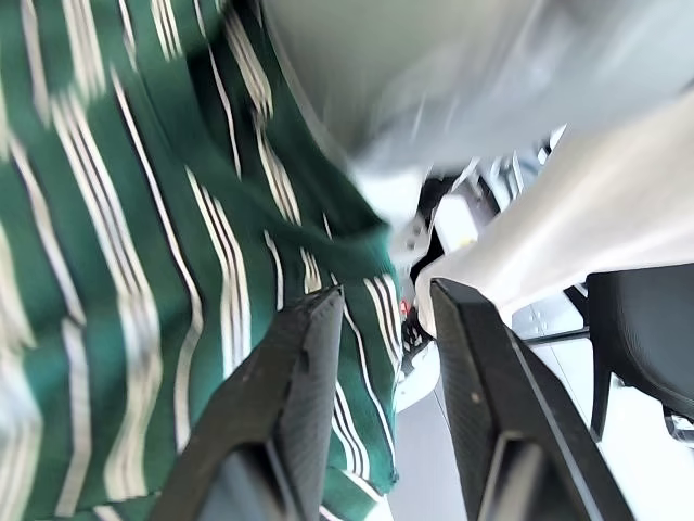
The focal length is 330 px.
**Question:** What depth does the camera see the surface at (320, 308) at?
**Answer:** It's roughly 7.7 centimetres from the lens.

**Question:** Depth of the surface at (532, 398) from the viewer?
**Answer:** Roughly 5.9 centimetres from the viewpoint.

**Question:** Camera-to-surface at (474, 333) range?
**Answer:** It's roughly 6.7 centimetres from the lens.

